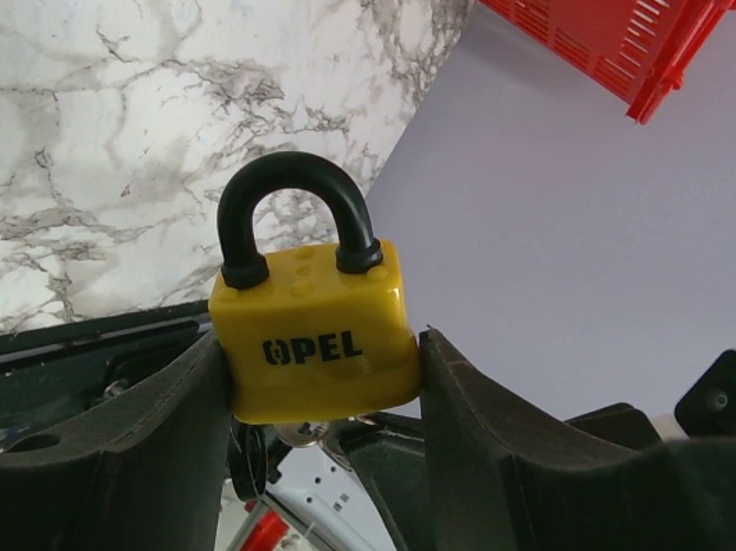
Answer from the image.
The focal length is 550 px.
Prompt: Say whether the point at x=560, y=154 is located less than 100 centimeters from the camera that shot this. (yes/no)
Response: yes

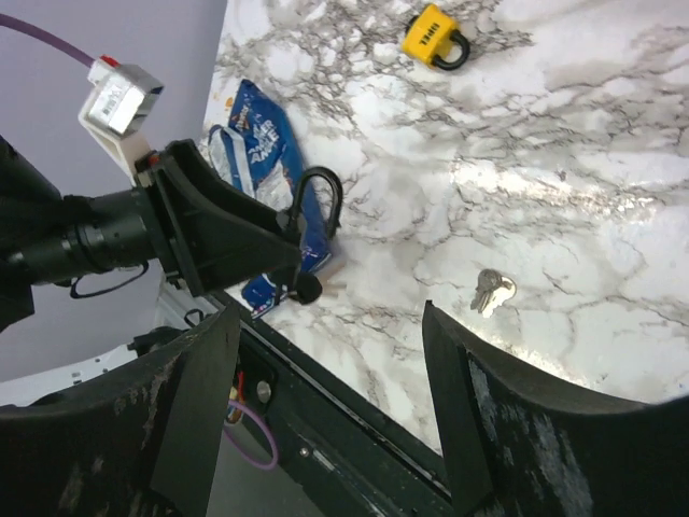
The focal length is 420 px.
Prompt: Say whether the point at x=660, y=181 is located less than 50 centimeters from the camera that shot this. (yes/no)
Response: yes

